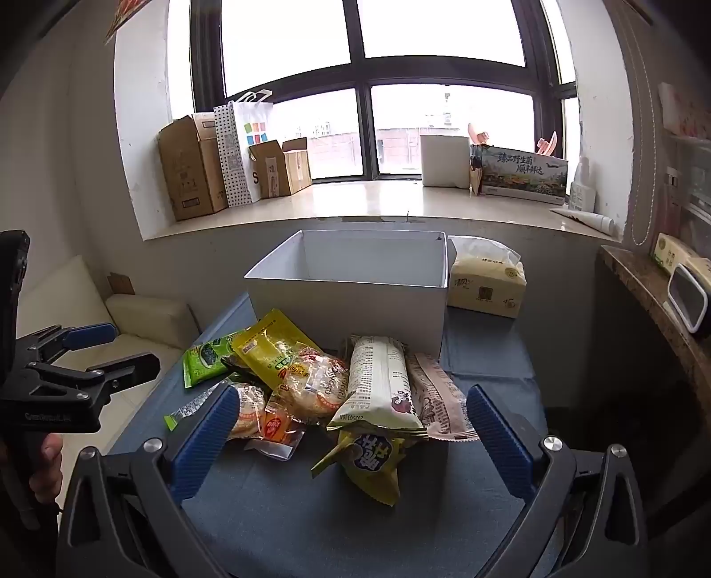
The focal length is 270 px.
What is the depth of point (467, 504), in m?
0.198
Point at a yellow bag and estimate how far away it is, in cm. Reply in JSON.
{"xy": [267, 346], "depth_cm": 35.0}
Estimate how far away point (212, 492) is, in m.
0.226
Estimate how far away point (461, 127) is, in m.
0.829
